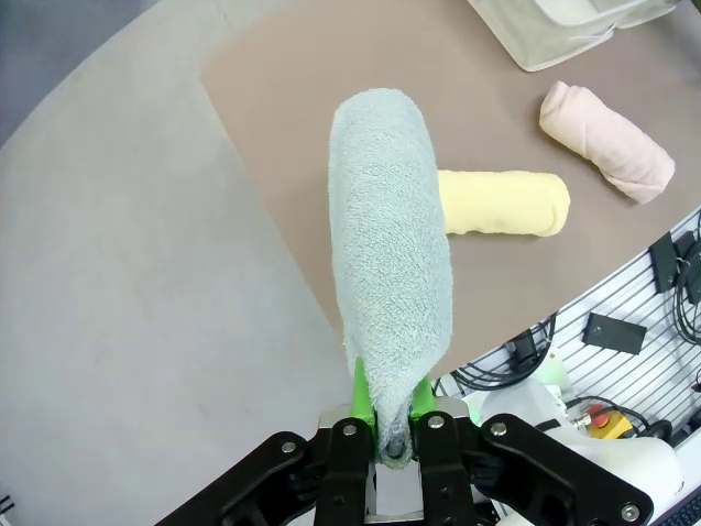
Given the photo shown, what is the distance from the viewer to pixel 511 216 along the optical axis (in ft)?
1.487

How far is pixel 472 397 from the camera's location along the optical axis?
65.4 cm

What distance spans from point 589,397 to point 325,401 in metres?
1.067

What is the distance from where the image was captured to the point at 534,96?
506mm

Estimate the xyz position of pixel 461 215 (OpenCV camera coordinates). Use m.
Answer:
(0.131, -0.057, 0.456)

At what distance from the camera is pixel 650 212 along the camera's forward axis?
19.75 inches

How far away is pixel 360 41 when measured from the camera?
1.705 ft

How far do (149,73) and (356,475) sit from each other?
1.826 meters

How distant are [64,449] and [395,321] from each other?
2430 millimetres

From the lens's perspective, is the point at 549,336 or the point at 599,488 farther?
the point at 549,336

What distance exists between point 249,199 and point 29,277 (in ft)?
4.265

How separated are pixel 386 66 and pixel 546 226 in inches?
12.17

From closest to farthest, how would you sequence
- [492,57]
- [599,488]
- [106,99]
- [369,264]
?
1. [599,488]
2. [369,264]
3. [492,57]
4. [106,99]

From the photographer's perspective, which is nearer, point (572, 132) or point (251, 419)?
point (572, 132)

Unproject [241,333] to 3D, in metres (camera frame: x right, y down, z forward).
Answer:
(-0.422, 0.274, 1.489)

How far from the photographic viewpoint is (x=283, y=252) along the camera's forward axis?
4.770ft

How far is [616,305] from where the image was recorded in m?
0.656

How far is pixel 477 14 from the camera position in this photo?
50.2 cm

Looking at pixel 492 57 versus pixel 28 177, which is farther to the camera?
pixel 28 177

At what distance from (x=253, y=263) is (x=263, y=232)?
0.399 feet

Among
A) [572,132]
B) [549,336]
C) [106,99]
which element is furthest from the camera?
[106,99]

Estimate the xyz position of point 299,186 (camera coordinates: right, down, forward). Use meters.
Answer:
(-0.070, -0.106, 0.541)

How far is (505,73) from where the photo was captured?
507mm
